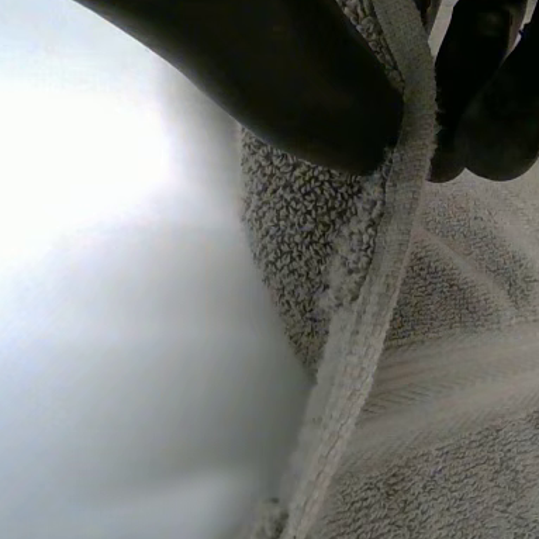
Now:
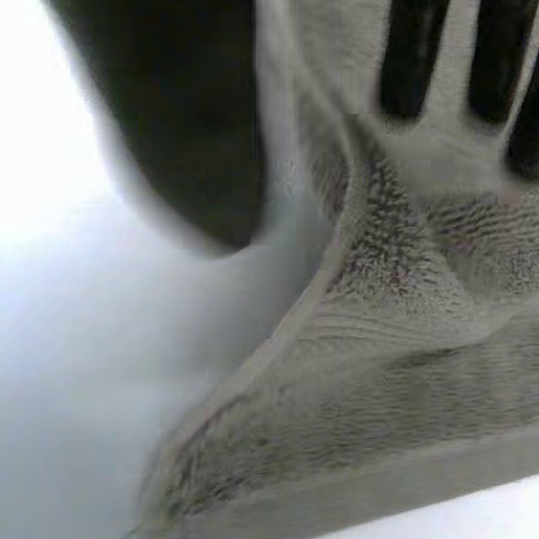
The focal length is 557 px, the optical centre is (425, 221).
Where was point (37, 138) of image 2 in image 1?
[92, 296]
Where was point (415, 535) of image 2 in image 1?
out of view
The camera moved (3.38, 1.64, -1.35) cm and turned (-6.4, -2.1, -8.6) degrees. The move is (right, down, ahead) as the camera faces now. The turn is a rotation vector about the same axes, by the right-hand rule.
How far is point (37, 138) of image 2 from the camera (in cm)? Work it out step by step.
Match in image 1: (92, 296)
Lens distortion: too large to triangulate
Depth by eye ~ 17.7 cm
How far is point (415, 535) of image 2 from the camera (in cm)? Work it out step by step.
Match in image 1: out of view, so can't triangulate
Depth by eye ~ 20.9 cm
